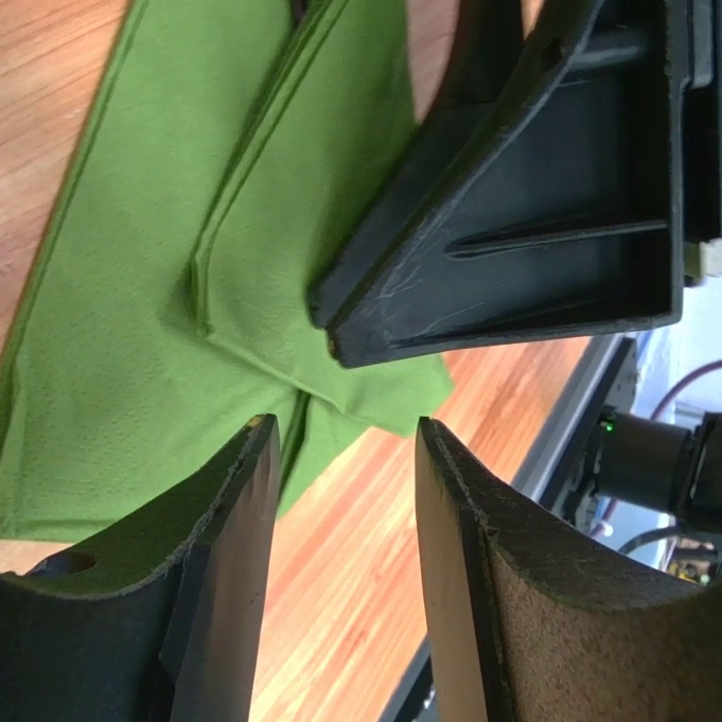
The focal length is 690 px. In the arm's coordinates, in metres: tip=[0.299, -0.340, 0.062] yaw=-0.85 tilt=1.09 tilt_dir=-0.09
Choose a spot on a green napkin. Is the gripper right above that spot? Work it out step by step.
Green napkin: pixel (125, 394)
Going straight down, the gripper lands at: (190, 394)
Error right in the picture ≈ -0.020 m
Error up in the picture ≈ 0.004 m
Picture right, in the arm's axes = (cos(yaw), sin(yaw)) = (cos(-0.85), sin(-0.85)) = (0.660, -0.751)
Picture up, in the arm's axes = (-sin(yaw), cos(yaw)) = (0.751, 0.660)
Move = error right × picture right + error up × picture up = -0.020 × (0.660, -0.751) + 0.004 × (0.751, 0.660) = (-0.010, 0.018) m
Goal = tip + move = (0.299, -0.340) + (-0.010, 0.018) = (0.289, -0.322) m
Length of the move = √((-0.010)² + 0.018²) = 0.021 m
Lined up (within 0.02 m)? 0.021 ≥ 0.02, so no
